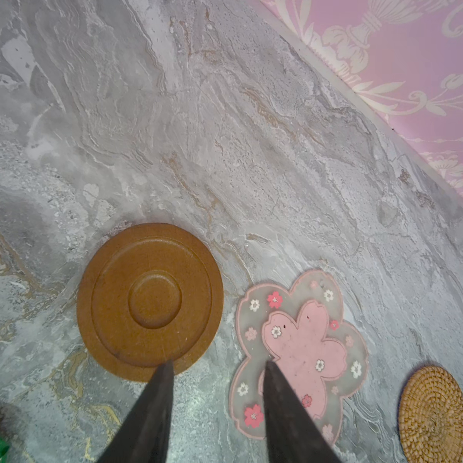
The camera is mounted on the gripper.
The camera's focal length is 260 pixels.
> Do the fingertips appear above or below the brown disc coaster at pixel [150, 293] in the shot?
The fingertips appear below the brown disc coaster at pixel [150, 293] in the shot.
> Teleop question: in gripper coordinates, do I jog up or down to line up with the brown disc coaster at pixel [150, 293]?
It's down in the gripper's frame.
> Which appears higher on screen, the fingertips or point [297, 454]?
In the photo, the fingertips appear higher than point [297, 454].
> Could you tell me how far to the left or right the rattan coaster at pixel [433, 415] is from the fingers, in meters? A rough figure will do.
Just about 0.24 m to the right.
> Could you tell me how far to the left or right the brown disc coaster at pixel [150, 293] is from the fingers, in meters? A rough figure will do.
Just about 0.05 m to the left.
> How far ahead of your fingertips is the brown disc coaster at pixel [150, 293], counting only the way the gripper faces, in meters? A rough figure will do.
About 0.10 m.
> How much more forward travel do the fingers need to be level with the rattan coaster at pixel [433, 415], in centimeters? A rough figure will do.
It's 11 cm.
